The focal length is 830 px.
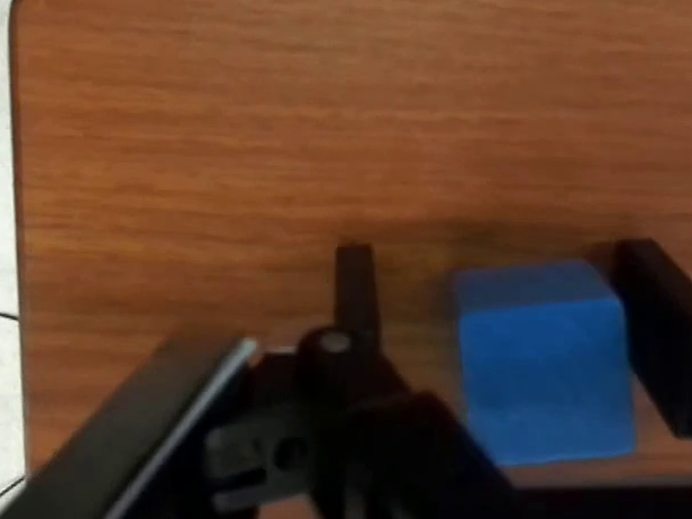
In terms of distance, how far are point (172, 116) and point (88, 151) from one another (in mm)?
21

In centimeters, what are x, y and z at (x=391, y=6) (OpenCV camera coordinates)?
(1.0, -5.3, 17.1)

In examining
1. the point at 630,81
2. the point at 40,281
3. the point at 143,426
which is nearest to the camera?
the point at 143,426

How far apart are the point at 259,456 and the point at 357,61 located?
90mm

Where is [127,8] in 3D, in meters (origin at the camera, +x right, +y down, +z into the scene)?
(-0.047, -0.054, 0.177)

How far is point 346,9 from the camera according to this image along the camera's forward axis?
17.2 centimetres

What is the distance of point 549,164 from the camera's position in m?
0.174

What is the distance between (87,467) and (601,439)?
9.8 cm

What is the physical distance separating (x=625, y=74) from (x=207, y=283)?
0.331ft

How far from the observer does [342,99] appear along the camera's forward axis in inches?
6.92

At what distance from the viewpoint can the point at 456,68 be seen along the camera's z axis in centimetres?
17.2

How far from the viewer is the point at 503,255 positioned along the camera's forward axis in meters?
0.179

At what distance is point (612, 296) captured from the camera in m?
0.155

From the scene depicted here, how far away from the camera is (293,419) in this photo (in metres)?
0.118

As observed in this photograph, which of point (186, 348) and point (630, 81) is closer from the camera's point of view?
point (186, 348)

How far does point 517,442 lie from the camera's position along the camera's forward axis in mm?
157

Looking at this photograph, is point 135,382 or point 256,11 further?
point 256,11

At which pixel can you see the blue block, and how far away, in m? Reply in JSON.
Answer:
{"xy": [547, 383], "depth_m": 0.156}
